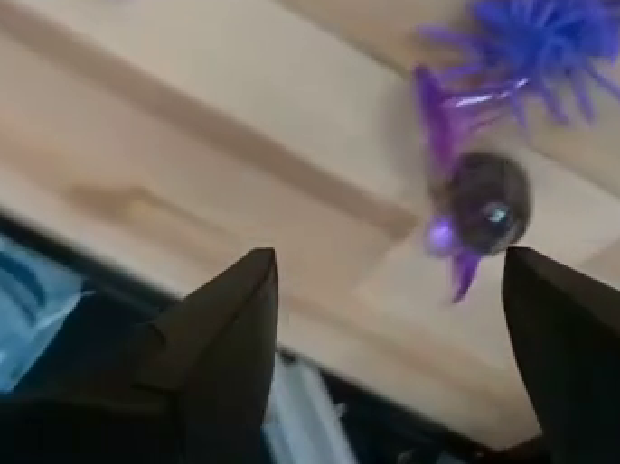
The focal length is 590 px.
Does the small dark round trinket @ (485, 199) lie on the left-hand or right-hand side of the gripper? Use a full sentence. In the photo, the small dark round trinket @ (485, 199) is found to the right of the gripper.
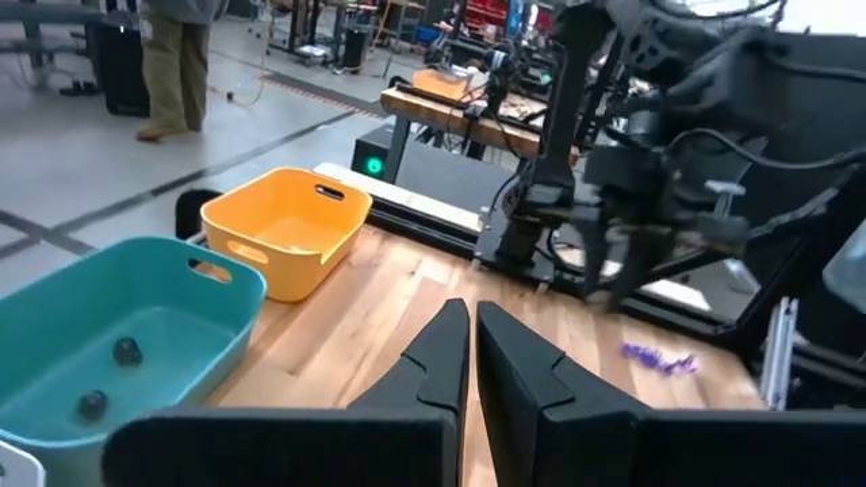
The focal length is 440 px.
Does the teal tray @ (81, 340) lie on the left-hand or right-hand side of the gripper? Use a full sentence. In the photo, the teal tray @ (81, 340) is found to the left of the gripper.
